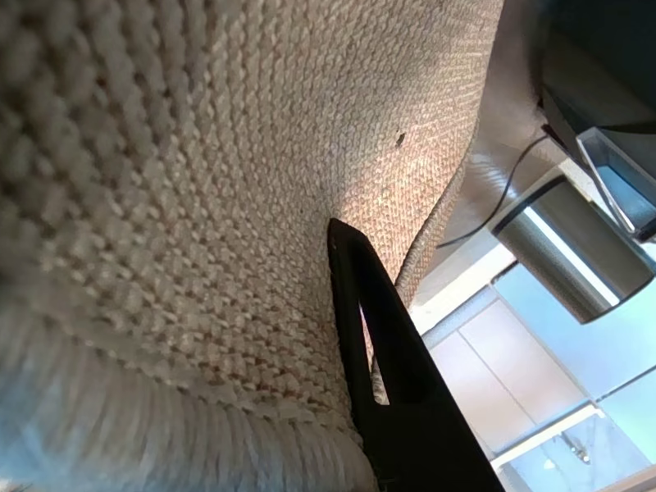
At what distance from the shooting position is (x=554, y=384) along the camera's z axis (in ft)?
8.044

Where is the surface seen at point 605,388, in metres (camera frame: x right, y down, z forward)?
(1.176, 0.612, 2.381)

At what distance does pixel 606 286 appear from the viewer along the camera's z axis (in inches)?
47.21

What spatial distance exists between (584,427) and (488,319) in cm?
61.1

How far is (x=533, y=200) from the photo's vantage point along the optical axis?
1.228 metres

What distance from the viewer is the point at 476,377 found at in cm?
251.6

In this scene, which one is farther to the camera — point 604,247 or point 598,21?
point 604,247

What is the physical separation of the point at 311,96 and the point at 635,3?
399 mm

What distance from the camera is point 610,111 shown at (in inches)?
18.50

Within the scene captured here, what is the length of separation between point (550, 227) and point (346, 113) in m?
1.207

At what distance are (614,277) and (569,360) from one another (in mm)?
1380

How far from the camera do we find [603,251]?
120.4cm

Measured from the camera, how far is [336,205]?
123 millimetres

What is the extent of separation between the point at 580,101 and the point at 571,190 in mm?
766

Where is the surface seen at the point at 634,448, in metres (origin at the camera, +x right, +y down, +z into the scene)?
(1.292, 0.863, 2.366)

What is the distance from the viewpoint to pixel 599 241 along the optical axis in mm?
1209

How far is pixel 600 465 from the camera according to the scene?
7.916 feet

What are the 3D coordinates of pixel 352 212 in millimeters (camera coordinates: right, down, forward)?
(6, -8, 134)

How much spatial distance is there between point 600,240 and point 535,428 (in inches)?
59.61
